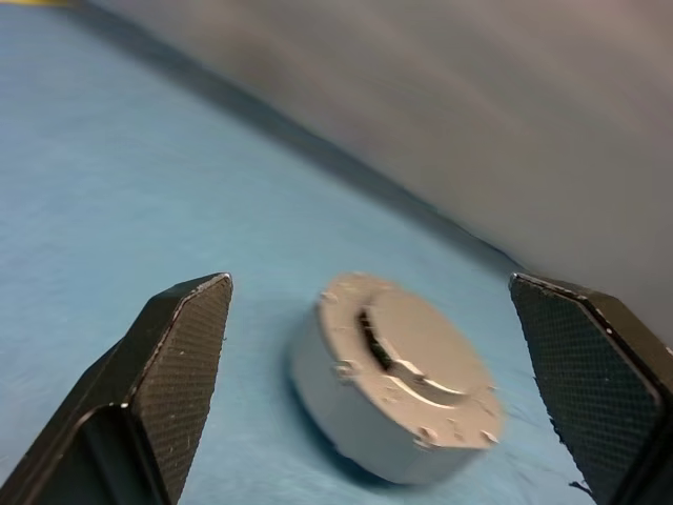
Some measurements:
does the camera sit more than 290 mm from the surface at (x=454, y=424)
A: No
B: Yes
A
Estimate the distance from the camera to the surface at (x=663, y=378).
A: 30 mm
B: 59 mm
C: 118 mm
B
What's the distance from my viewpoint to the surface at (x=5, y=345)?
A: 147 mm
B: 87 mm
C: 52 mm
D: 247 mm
A
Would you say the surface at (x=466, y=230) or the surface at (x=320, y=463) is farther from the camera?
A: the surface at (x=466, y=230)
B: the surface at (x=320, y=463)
A
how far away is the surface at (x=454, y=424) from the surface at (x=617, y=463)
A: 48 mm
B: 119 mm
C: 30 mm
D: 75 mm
B
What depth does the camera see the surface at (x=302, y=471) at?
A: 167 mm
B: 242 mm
A
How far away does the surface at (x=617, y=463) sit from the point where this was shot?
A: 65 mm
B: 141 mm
A
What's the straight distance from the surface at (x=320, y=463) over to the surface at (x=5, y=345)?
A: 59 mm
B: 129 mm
B
